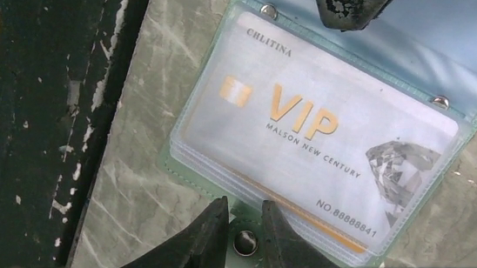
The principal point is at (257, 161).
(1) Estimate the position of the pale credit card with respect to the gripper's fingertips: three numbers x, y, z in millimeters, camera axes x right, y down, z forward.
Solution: (21, -33, -5)
